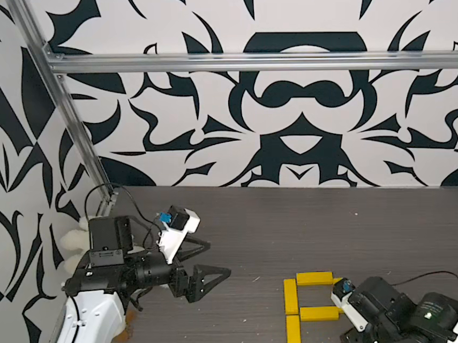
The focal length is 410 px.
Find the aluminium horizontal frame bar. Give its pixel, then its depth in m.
(140, 61), 0.944 m
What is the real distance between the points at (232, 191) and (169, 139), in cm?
23.8
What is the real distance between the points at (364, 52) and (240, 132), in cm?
38.7
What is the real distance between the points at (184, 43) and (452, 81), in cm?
65.4
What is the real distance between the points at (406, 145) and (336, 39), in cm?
38.4
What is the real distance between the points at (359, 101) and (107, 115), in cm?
65.7
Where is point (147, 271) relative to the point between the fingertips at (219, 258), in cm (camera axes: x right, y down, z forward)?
-10.4, 1.5, -9.3
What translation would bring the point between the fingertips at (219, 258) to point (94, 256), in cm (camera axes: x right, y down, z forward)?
-17.1, -1.4, -13.9
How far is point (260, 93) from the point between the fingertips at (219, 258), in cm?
49.0
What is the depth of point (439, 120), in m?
1.10
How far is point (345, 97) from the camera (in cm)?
104.6
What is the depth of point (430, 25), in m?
0.90
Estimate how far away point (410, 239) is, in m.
1.16
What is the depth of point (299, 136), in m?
1.12
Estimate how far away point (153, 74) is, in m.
0.98
